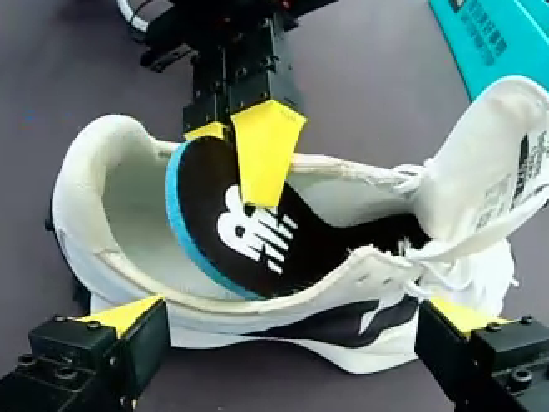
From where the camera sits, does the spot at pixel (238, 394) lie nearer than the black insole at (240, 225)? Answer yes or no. No.
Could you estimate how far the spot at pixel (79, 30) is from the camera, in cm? Roughly 27.4 centimeters from the viewpoint.
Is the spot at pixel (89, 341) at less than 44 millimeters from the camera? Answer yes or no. No.
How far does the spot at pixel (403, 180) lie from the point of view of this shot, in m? It's roughly 0.150 meters from the lens.
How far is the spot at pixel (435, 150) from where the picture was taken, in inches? 12.7 inches or so.
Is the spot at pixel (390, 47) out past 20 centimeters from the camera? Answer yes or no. Yes.
